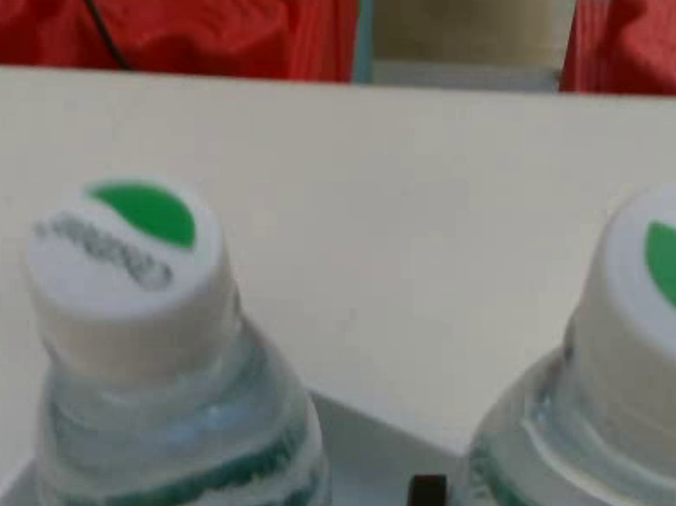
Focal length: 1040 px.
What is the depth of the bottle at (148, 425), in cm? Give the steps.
Real size ~ 5.2 cm
Edge pixels: (38, 483), (279, 357)
Size in pixels = sqrt((279 - 38)**2 + (483 - 357)**2) = 272 px
Depth = focal length * real size / size in pixels = 1040 * 5.2 / 272 = 19.9 cm
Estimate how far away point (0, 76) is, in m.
0.49
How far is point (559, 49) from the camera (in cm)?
136.3
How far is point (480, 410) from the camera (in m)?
0.38
